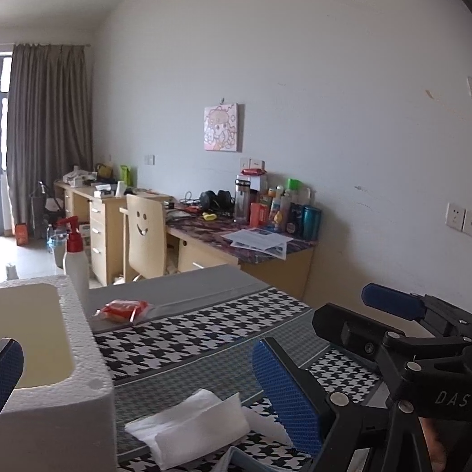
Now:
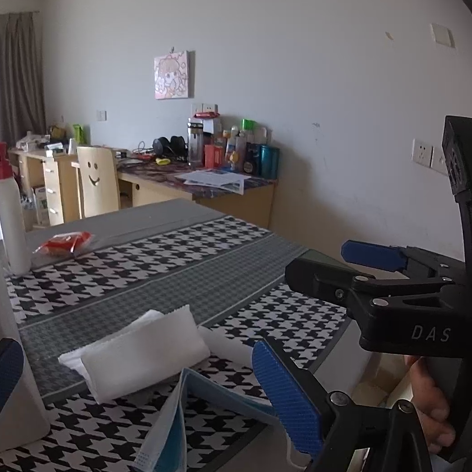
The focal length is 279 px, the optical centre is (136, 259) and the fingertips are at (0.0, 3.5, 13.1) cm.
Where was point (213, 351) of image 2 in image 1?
[252, 428]
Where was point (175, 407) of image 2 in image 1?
out of view
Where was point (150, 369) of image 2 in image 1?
[204, 445]
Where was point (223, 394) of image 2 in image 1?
[257, 466]
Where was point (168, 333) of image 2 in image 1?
[221, 417]
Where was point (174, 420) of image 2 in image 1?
out of view
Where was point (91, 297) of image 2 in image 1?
[150, 369]
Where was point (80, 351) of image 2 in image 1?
[144, 423]
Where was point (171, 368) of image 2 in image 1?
[220, 443]
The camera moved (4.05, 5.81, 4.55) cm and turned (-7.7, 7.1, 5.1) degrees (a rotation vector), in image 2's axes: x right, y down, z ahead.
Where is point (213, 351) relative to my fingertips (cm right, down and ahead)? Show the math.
Same point in image 1: (252, 428)
Lens distortion: too large to triangulate
Depth by eye ~ 25.6 cm
Right of the camera ~ 7.5 cm
Down from the camera ~ 9.1 cm
From the fingertips = (right, down, depth) - fingertips = (7.5, 9.1, 25.6) - (0.0, 3.5, 13.1) = (7.5, 5.6, 12.5) cm
Is that point where the fingertips would close? no
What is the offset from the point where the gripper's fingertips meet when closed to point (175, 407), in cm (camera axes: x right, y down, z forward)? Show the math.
Same point in image 1: out of view, so can't triangulate
Depth by eye ~ 16.9 cm
Right of the camera ~ 2.6 cm
Down from the camera ~ 10.1 cm
From the fingertips = (right, down, depth) - fingertips = (2.6, 10.1, 16.9) - (0.0, 3.5, 13.1) = (2.6, 6.6, 3.8) cm
Is that point where the fingertips would close? no
